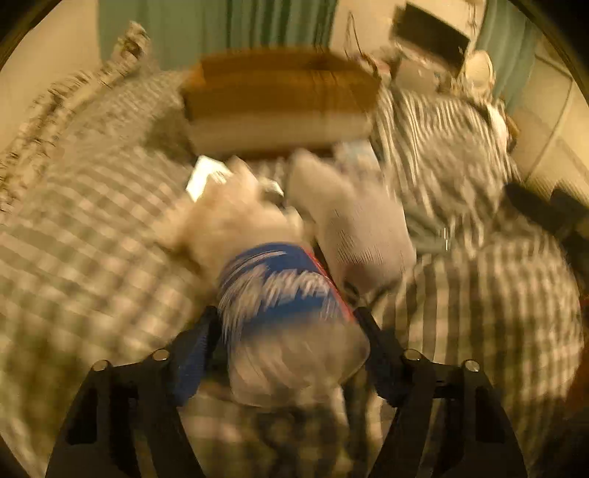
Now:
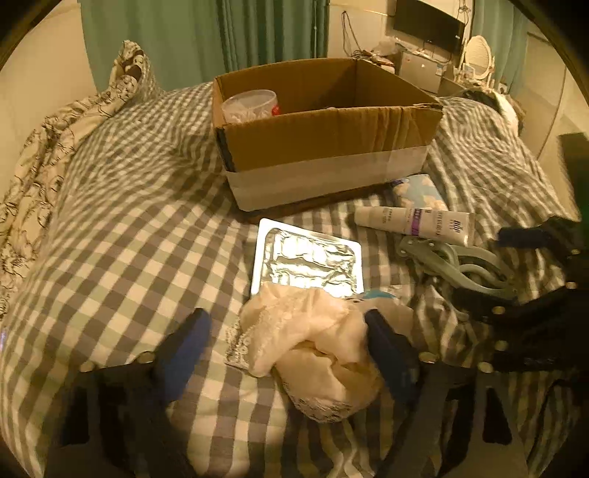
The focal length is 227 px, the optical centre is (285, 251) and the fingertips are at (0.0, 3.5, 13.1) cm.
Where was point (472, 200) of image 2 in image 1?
[416, 170]
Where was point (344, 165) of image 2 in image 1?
[282, 121]
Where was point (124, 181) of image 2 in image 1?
[111, 136]
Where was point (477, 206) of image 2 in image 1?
[420, 175]
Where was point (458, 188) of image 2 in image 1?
[403, 159]
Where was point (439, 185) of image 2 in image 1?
[379, 152]
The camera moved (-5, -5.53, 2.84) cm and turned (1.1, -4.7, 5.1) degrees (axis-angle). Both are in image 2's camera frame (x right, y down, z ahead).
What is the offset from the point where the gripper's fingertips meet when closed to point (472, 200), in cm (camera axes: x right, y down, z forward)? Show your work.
Same point in image 1: (416, 170)
Lens distortion: too large to triangulate
Estimated depth ≈ 20.7 cm
Right of the camera ≈ 23.4 cm
Down from the camera ≈ -6.4 cm
From the fingertips = (right, down, depth) - fingertips = (23.4, -6.4, 20.7) - (0.0, 3.5, 13.1) = (23.4, -9.9, 7.6) cm
Between the fingers? no
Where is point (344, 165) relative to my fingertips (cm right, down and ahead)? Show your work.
Same point in image 1: (282, 121)
Lens distortion: too large to triangulate
Estimated depth ≈ 18.7 cm
Right of the camera ≈ 5.3 cm
Down from the camera ≈ -7.7 cm
From the fingertips = (right, down, depth) - fingertips = (5.3, -7.7, 18.7) - (0.0, 3.5, 13.1) = (5.3, -11.2, 5.6) cm
Between the fingers? no
